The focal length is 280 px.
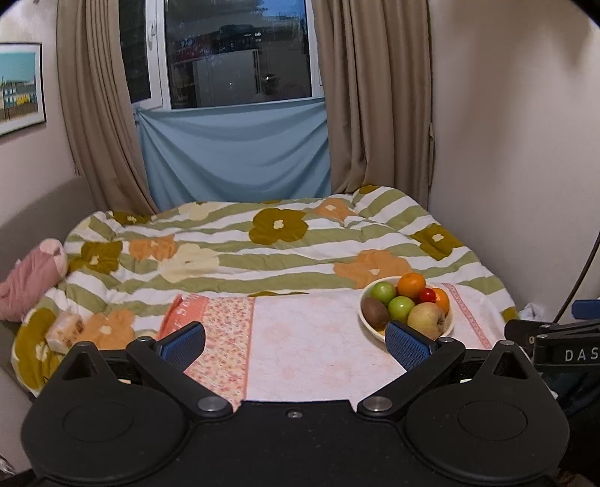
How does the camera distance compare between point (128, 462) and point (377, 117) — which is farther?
point (377, 117)

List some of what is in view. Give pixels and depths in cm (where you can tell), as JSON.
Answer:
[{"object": "pink plush toy", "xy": [30, 279]}, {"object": "small packet", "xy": [64, 328], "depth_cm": 63.3}]

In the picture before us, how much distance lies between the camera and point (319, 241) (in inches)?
42.57

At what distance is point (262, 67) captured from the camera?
133.2 cm

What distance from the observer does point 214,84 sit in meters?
1.35

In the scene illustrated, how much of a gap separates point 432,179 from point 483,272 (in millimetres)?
869

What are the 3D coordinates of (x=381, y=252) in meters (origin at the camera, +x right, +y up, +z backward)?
(0.329, 0.030, -1.017)

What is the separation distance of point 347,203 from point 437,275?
69.5 cm

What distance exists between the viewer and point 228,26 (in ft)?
3.81

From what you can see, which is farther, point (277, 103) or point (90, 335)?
point (277, 103)

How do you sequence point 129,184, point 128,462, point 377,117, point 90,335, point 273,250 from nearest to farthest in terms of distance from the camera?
point 128,462
point 90,335
point 273,250
point 377,117
point 129,184

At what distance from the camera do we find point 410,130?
1.37 meters

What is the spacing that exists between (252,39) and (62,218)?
1.43 meters

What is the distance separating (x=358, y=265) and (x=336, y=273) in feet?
0.30

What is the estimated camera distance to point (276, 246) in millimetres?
1102

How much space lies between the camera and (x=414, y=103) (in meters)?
1.29

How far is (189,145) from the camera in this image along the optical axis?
4.871 ft

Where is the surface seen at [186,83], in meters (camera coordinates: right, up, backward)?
(-0.640, 1.047, -1.319)
